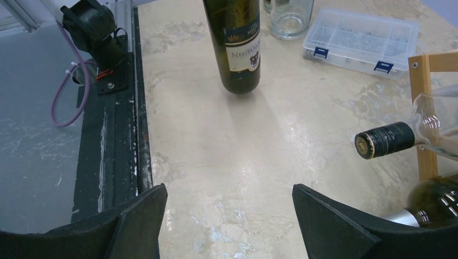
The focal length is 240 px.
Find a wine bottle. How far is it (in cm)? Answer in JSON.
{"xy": [233, 14], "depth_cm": 30.1}
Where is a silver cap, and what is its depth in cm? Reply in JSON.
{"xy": [401, 217], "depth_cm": 25.1}
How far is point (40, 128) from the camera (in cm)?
49.3
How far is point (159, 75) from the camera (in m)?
0.55
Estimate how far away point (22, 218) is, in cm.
39.4
